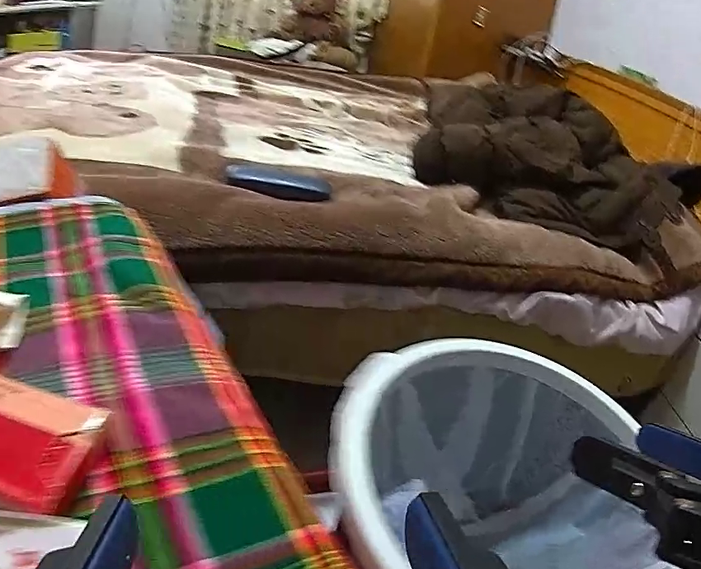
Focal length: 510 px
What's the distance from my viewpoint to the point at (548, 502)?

about 356 mm

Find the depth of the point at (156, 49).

about 2256 mm

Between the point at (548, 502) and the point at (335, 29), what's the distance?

about 2368 mm

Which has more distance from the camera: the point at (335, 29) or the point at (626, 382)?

the point at (335, 29)

